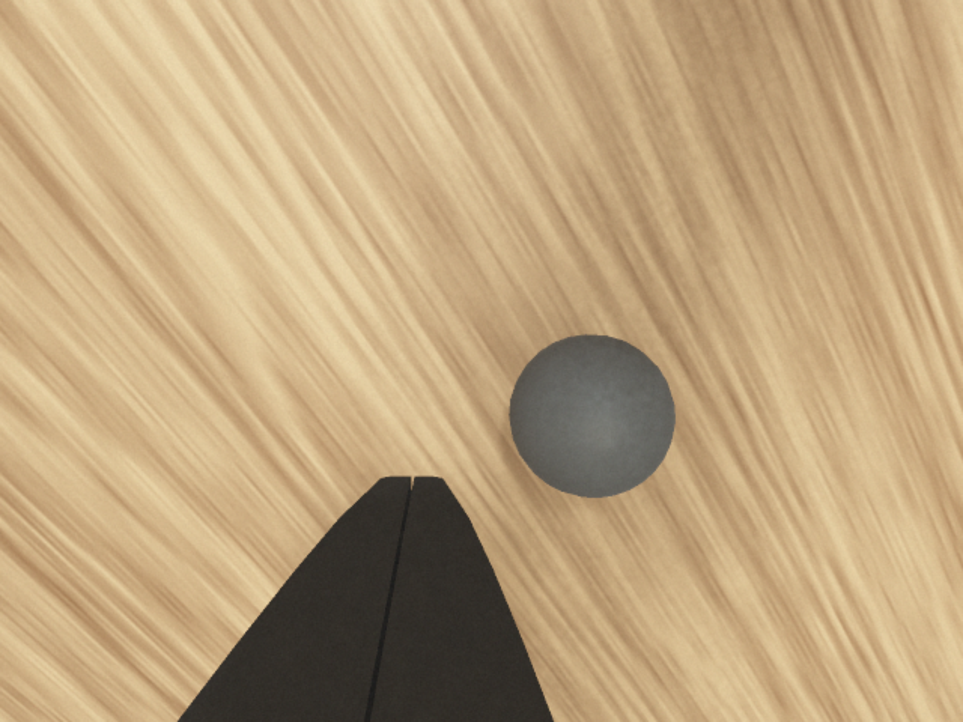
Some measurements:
(1) how far ahead of the gripper tips is the point at (453, 325) along its axis
I need it in centimeters. Leave out the unit.
Solution: 4.5
(2) Camera distance of the ball, in centimeters? Leave out the unit.
Solution: 11.4
(3) If I want the fingers aimed exactly at the ball, how do I shift them without going forward, in centimeters? Leave out the unit. Use signs: + is right and up.
Solution: (3.8, 1.2)
